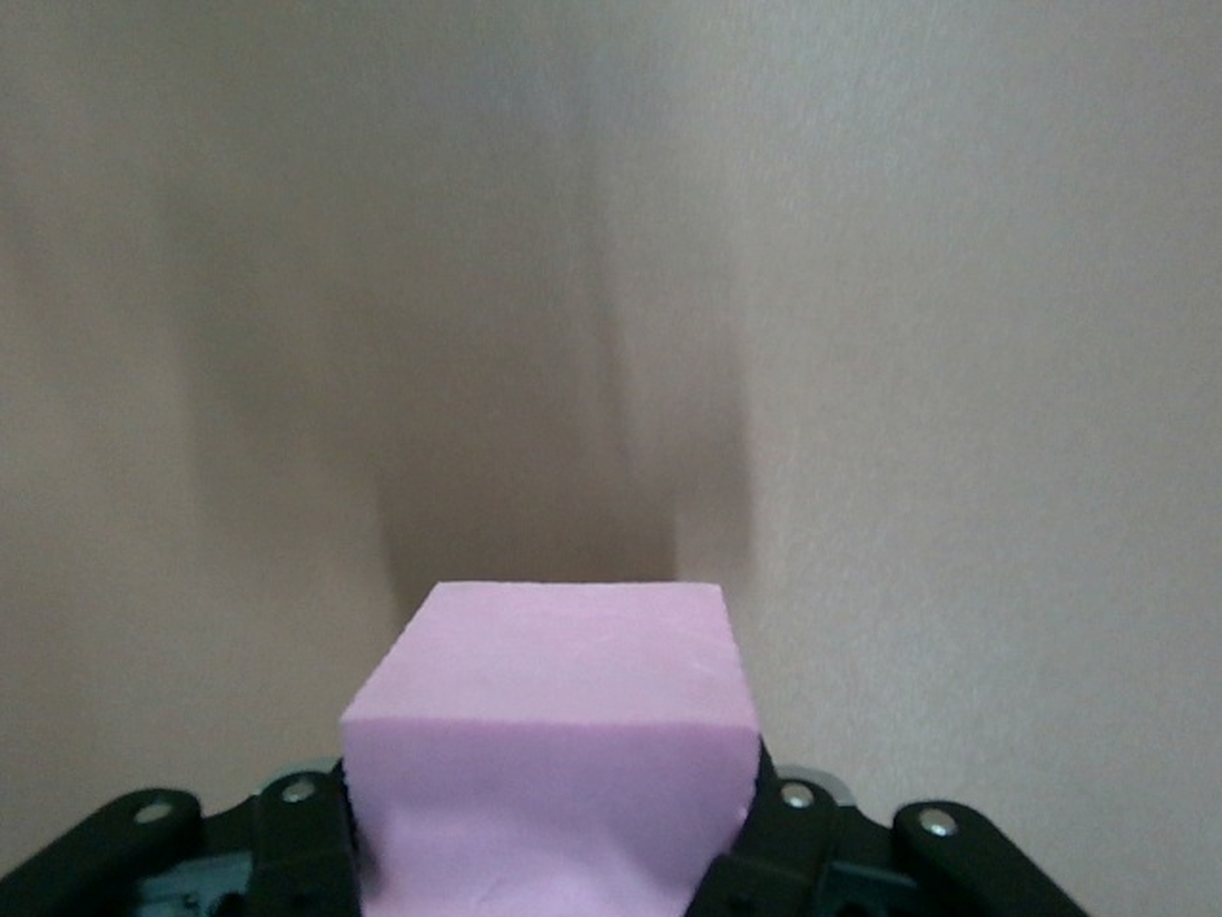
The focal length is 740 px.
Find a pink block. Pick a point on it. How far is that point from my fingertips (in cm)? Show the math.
Where the fingertips would meet: pixel (570, 746), depth ~ 16.4 cm
Pink block: pixel (554, 740), depth ~ 10.7 cm
Ahead = object depth - fingertip depth = 10.7 - 16.4 = -5.7 cm
Right of the fingertips ~ 0.1 cm
Down from the fingertips ~ -2.3 cm
Distance = sqrt(ahead**2 + right**2 + down**2) = sqrt((-5.7)**2 + 0.1**2 + (-2.3)**2) = 6.1 cm
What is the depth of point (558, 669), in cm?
12.3
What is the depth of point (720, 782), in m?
0.107
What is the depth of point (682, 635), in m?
0.138
